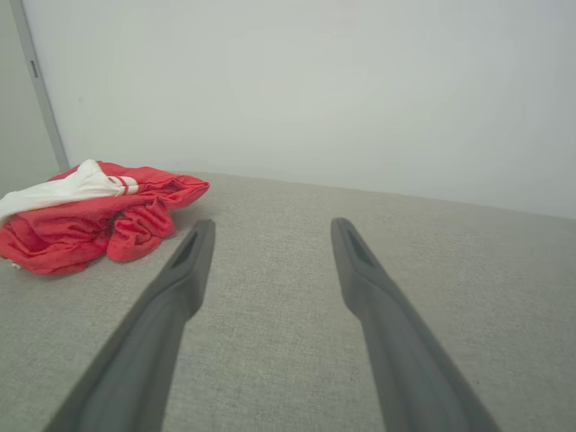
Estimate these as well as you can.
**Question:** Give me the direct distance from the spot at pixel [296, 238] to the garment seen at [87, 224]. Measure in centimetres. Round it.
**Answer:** 22

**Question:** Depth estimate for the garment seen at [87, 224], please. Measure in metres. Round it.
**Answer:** 0.30

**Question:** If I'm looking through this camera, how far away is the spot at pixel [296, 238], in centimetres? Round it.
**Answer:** 34

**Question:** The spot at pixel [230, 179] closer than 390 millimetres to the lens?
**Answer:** No

